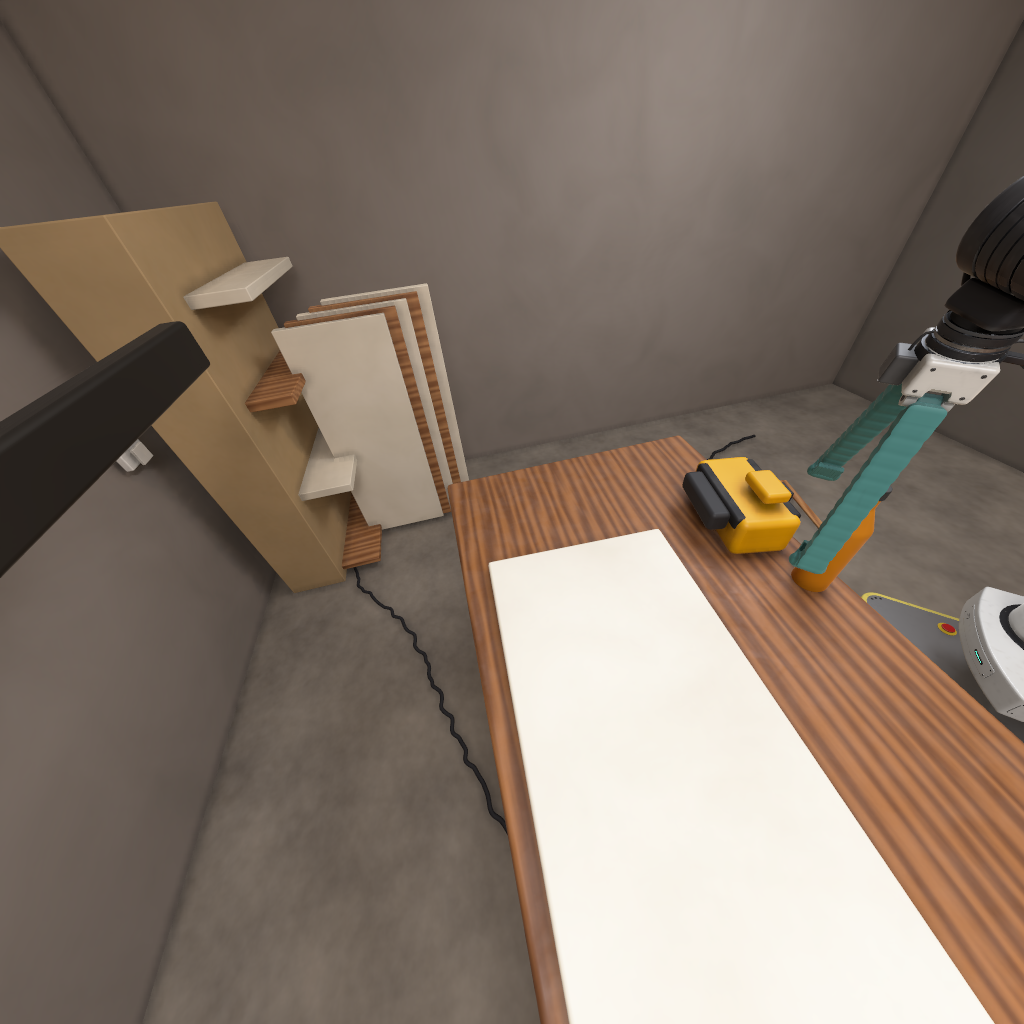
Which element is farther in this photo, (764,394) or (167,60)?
(764,394)

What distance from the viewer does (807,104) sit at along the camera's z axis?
72.03 inches

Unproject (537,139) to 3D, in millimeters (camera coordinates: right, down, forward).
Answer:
(117, -1704, 1685)

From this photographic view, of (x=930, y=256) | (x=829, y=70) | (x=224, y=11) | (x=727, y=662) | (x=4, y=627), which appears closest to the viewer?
(x=727, y=662)

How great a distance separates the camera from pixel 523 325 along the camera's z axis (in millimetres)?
2201

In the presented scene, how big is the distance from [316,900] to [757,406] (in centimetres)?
369.9

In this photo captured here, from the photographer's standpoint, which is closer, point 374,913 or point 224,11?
point 374,913

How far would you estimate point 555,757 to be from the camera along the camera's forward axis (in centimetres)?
61.7

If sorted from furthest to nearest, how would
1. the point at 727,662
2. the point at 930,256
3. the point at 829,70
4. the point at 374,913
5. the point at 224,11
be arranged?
1. the point at 930,256
2. the point at 829,70
3. the point at 224,11
4. the point at 374,913
5. the point at 727,662

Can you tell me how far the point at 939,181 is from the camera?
7.252 ft

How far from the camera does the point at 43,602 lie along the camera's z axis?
37.84 inches

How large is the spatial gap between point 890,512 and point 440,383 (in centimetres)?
250.7

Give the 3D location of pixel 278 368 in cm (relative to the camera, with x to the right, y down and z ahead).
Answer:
(-103.2, -63.4, 162.8)

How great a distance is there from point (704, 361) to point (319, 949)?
3.416 meters

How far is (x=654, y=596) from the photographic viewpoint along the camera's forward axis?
823mm

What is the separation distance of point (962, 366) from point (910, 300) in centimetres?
327.9

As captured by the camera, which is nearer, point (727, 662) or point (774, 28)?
point (727, 662)

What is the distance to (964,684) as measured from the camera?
3.694 feet

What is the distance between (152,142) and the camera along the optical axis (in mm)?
1435

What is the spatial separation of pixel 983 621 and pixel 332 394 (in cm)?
232.1

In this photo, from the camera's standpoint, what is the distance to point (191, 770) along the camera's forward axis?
50.17 inches

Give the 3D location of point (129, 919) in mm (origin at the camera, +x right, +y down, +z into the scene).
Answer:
(-1030, 1097, 992)

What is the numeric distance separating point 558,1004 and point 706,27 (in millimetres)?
3009
